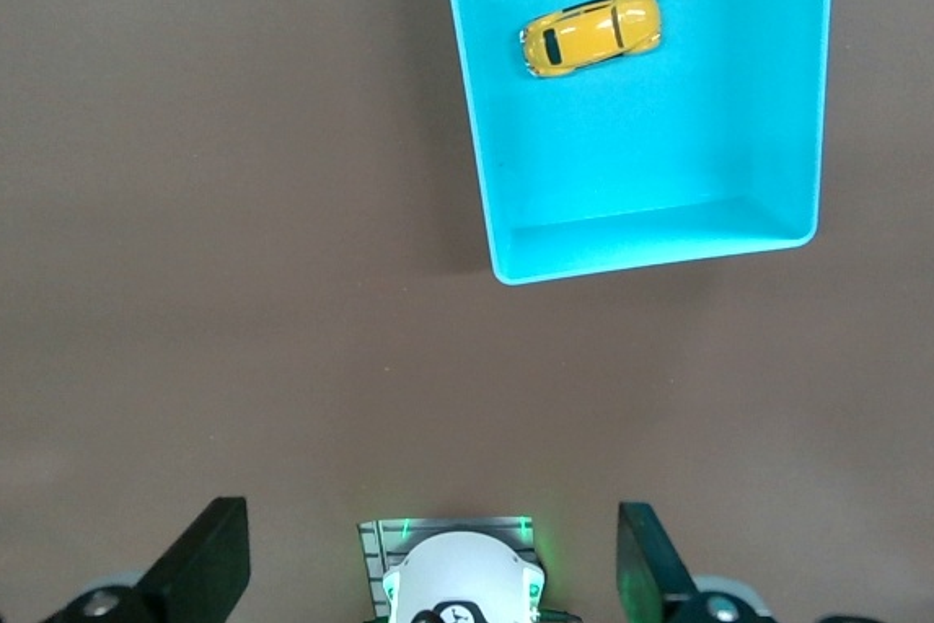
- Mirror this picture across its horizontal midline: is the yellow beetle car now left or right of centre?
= right
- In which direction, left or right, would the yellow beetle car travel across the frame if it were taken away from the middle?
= right
